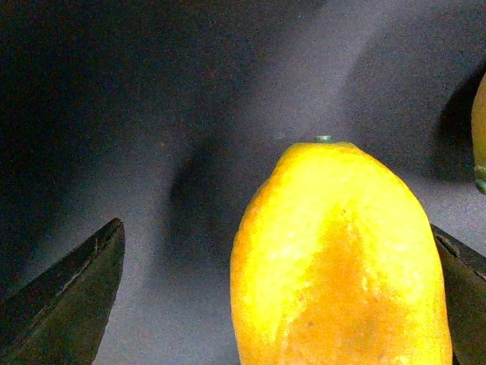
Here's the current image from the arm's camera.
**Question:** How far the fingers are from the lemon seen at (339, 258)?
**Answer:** 2.8 centimeters

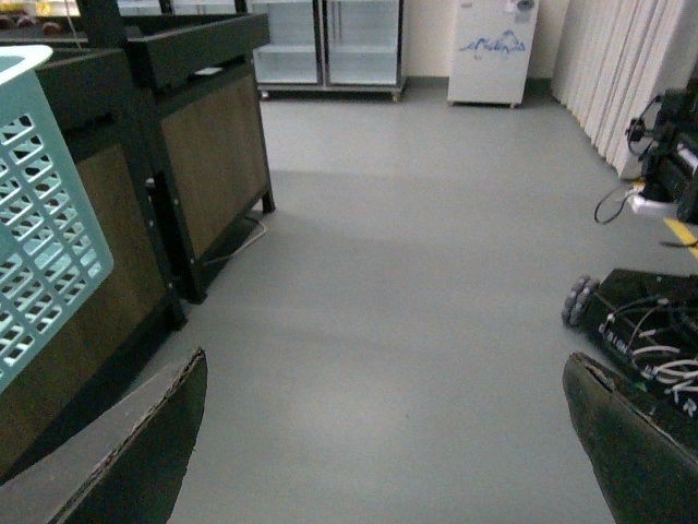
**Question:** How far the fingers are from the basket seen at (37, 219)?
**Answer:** 34.1 centimeters

